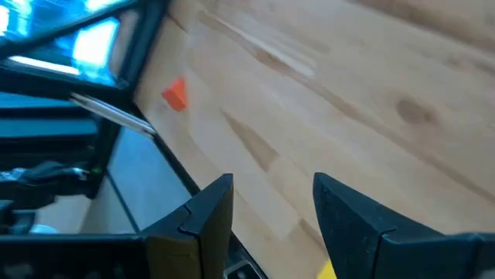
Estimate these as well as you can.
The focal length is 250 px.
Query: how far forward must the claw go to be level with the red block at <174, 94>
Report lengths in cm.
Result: 31.9 cm
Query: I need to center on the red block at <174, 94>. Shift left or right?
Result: left
